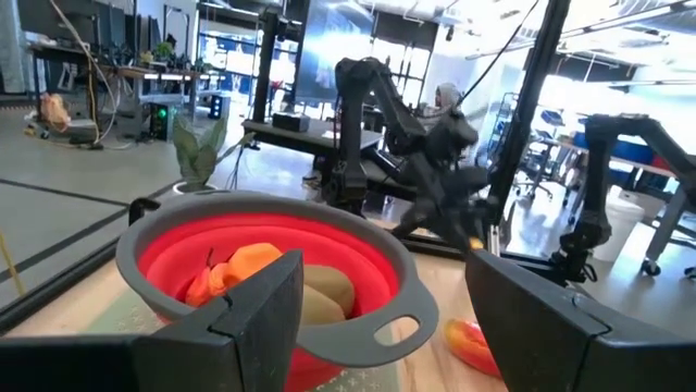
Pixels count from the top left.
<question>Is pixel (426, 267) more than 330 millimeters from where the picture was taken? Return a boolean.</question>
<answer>true</answer>
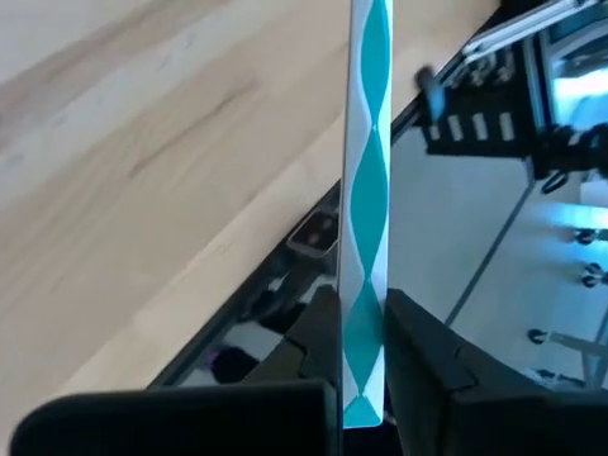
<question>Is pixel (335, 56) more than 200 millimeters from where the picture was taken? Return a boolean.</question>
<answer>true</answer>
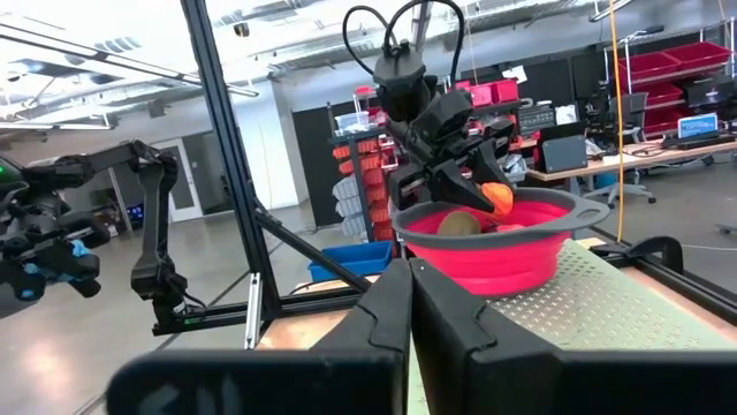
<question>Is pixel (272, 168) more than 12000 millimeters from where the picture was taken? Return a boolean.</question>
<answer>false</answer>
